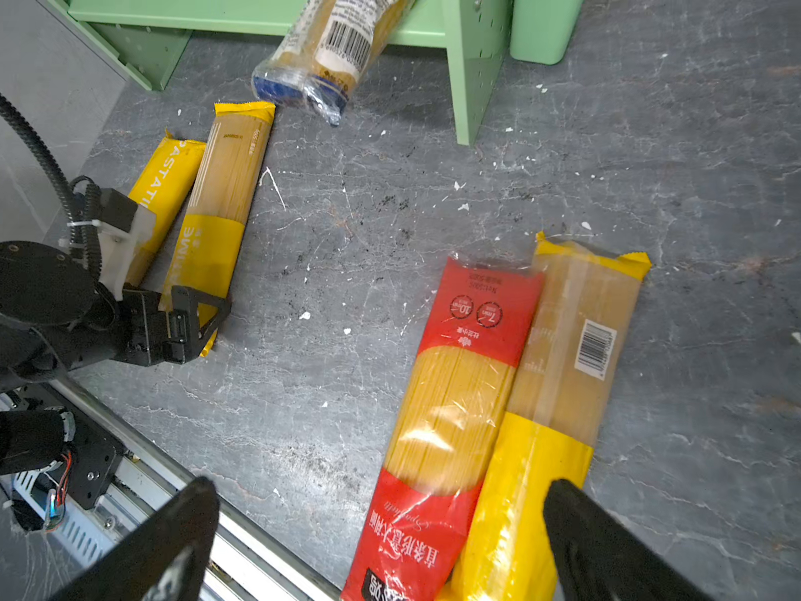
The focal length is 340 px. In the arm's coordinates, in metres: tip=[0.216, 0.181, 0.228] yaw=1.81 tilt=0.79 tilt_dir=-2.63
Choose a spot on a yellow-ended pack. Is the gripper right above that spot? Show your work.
Yellow-ended pack: pixel (505, 568)
Spot straight below the gripper: (448, 438)
Error right in the image ≈ 0.036 m
Error up in the image ≈ -0.076 m
Image right, in the arm's axes = (cos(yaw), sin(yaw)) = (cos(1.81), sin(1.81)) = (-0.237, 0.972)
Image up, in the arm's axes = (-sin(yaw), cos(yaw)) = (-0.972, -0.237)
Move = error right × image right + error up × image up = 0.036 × (-0.237, 0.972) + (-0.076) × (-0.972, -0.237) = (0.065, 0.053) m
Target = tip + move = (0.216, 0.181) + (0.065, 0.053) = (0.281, 0.234) m
Distance to move = √(0.065² + 0.053²) = 0.084 m
Lined up (within 0.02 m)? 0.084 ≥ 0.02, so no
